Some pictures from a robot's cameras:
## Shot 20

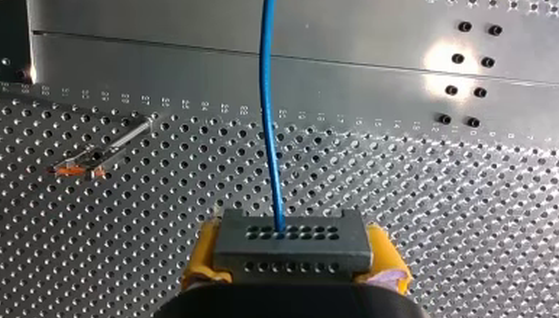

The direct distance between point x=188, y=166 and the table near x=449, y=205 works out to 0.287 meters.
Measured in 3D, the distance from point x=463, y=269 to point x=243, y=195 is 0.268 meters.
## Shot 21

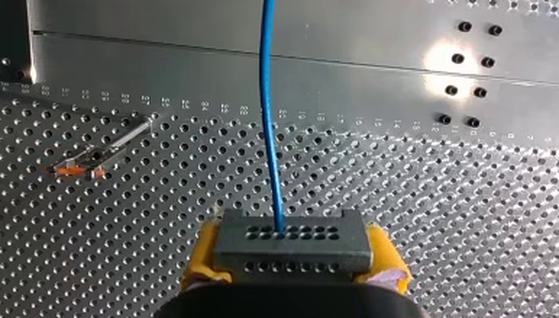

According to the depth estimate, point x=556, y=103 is 0.444 meters from the camera.
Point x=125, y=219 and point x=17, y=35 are 0.210 meters apart.
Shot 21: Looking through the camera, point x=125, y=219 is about 0.485 meters away.
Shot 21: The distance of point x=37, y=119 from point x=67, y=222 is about 0.116 meters.
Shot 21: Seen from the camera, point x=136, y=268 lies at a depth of 0.505 meters.
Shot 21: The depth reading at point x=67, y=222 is 0.486 meters.
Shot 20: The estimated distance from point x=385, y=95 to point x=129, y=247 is 0.327 meters.
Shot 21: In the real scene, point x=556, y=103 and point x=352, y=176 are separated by 0.218 meters, point to point.
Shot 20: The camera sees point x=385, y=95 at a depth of 0.443 meters.
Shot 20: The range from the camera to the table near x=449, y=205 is 0.476 meters.
